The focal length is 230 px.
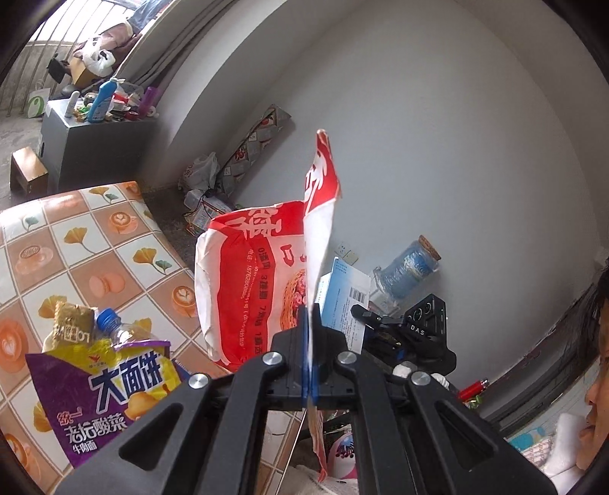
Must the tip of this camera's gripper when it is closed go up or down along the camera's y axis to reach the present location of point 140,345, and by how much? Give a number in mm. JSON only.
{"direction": "down", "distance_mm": 48}

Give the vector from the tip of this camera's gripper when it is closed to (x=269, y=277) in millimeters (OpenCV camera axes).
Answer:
(-24, -21, 28)

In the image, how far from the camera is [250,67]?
0.972m

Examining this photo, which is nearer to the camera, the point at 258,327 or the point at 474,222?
the point at 258,327

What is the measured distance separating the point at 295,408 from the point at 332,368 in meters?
0.021

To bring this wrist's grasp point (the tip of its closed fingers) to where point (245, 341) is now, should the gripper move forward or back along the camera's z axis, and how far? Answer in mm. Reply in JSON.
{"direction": "forward", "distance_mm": 28}

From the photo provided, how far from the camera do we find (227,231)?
15.3 cm

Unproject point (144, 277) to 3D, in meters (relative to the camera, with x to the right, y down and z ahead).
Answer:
(-0.246, 0.032, 0.298)

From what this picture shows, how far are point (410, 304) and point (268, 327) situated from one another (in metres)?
1.797

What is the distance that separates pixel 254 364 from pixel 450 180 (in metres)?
1.701

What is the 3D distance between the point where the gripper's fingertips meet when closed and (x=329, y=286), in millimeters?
181

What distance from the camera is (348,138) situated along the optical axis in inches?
53.82

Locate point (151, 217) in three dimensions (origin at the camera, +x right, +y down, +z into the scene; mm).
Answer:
(-316, -80, 404)

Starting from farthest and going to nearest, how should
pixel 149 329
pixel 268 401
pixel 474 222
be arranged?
pixel 474 222
pixel 149 329
pixel 268 401

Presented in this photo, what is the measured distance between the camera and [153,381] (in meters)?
0.157

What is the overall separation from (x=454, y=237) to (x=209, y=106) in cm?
179.4

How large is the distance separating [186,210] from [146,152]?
0.443 meters

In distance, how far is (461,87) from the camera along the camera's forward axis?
1060 mm

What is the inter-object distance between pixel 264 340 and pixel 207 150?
1.521 metres

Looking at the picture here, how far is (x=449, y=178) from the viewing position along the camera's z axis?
1322 millimetres

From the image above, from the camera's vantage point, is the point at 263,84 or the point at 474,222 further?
the point at 474,222

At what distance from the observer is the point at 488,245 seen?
140.3 cm

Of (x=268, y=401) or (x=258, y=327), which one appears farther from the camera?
(x=258, y=327)

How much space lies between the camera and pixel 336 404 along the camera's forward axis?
6.9 centimetres

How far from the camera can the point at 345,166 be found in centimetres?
143.9

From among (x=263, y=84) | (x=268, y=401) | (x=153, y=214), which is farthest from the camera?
(x=263, y=84)

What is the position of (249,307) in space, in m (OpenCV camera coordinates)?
(-0.039, 0.036, 0.158)
